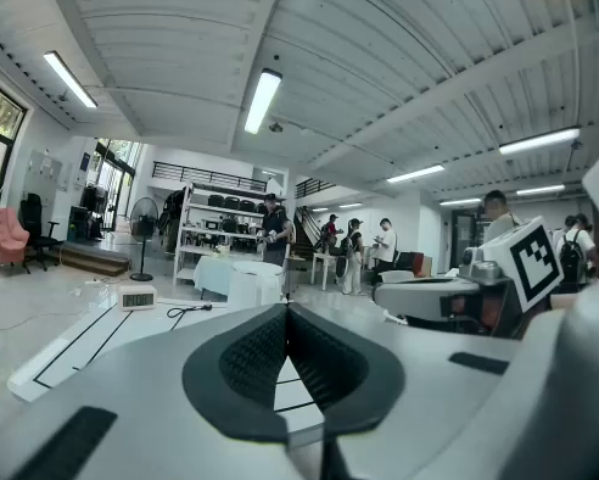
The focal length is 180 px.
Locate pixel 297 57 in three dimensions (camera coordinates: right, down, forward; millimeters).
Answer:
(15, -1778, 1297)

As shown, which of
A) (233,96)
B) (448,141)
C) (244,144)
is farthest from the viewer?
(244,144)

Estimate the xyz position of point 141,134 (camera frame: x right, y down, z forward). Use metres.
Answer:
(-3.026, -1.958, 2.444)

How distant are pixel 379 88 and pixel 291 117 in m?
1.298

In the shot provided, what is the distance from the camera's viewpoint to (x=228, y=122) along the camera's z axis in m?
2.475

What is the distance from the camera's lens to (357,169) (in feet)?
13.161

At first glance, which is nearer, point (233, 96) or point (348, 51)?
point (348, 51)

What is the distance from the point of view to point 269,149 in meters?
3.428

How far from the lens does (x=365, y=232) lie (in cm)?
525.5

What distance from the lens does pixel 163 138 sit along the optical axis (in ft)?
8.845

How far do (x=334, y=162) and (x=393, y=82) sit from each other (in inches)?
91.75

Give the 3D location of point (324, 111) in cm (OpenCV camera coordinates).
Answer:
(37.1, -175.8, 216.2)

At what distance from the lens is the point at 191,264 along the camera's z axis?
3.549 m

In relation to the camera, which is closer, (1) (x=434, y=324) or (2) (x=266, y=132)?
(1) (x=434, y=324)

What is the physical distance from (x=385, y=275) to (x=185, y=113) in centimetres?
347.3

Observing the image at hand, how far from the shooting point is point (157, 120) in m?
2.257

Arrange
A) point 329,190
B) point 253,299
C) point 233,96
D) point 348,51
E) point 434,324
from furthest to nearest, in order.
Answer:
point 329,190 → point 233,96 → point 348,51 → point 253,299 → point 434,324

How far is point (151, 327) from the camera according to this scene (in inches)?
17.15

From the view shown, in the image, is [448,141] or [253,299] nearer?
[253,299]

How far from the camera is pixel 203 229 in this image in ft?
9.379

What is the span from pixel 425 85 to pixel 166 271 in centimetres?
502.6

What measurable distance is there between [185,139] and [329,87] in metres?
2.876

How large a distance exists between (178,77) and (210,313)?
2615 millimetres
